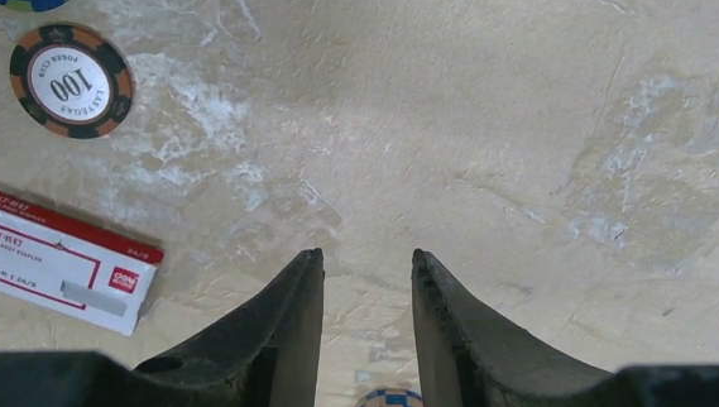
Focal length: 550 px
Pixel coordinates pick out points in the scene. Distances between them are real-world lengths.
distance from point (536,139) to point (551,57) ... 0.031 m.
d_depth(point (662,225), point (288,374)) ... 0.140 m.
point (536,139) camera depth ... 0.206 m.
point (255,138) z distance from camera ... 0.203 m.
